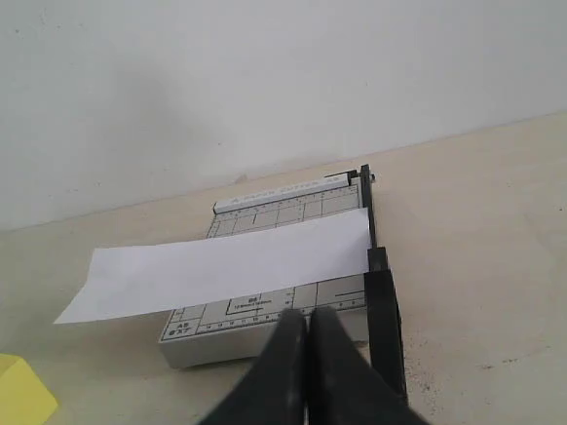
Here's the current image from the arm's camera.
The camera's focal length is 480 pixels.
1. Is the blade handle at (384,322) at a distance of less than 0.44 m from the tips of the gripper fingers?
yes
